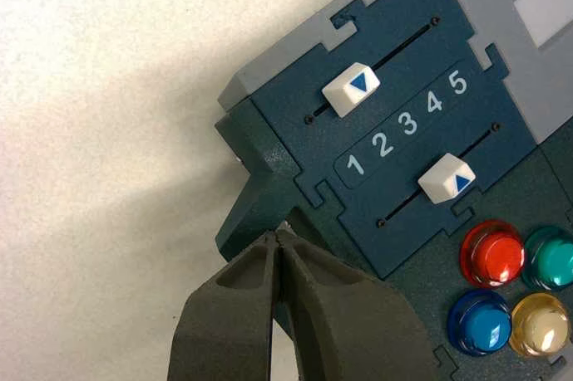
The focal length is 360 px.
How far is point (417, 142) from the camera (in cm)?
15.0
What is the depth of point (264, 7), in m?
0.220
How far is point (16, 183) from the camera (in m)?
0.206
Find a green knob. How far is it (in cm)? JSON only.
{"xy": [554, 268], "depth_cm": 16.0}
